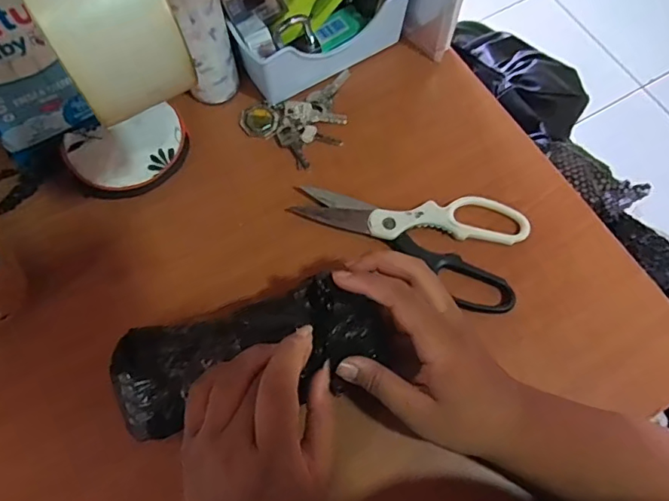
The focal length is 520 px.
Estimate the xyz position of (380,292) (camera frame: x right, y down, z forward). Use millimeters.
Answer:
(29, 27, 332)

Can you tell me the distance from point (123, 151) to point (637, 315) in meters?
0.447

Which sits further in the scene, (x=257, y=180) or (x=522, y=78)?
(x=522, y=78)

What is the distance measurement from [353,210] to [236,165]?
116mm

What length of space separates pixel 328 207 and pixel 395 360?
0.150m

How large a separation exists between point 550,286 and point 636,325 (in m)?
0.070

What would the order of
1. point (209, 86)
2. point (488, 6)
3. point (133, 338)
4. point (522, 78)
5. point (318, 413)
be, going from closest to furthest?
point (318, 413), point (133, 338), point (209, 86), point (522, 78), point (488, 6)

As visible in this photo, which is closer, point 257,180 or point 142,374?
point 142,374

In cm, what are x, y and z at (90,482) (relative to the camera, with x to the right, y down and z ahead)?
(-17.5, 16.7, 37.4)

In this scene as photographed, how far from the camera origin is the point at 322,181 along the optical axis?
465 millimetres

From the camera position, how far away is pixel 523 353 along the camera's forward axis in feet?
1.324

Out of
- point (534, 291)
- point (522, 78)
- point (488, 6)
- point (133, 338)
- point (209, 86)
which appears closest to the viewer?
point (133, 338)

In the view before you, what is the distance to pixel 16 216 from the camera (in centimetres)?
43.8

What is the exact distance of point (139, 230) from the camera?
1.448 ft

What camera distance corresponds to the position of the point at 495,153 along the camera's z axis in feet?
1.585

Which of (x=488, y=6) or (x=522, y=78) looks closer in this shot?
(x=522, y=78)

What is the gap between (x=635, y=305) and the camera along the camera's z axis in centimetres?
42.0

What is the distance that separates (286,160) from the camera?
471 mm

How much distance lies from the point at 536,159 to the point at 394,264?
0.695ft

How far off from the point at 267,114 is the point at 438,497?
353 millimetres

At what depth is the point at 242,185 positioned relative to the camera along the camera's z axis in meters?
0.465

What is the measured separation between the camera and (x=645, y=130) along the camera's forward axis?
1.491 meters

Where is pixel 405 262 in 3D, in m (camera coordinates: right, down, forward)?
(0.048, 0.008, 0.350)
